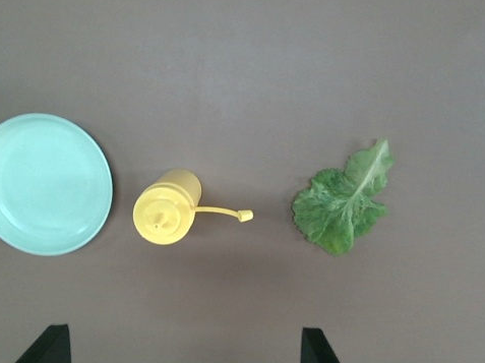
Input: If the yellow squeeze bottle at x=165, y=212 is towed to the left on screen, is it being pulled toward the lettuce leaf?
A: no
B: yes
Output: A
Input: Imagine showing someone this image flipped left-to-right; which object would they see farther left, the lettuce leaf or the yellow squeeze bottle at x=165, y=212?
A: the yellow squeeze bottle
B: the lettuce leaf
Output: B
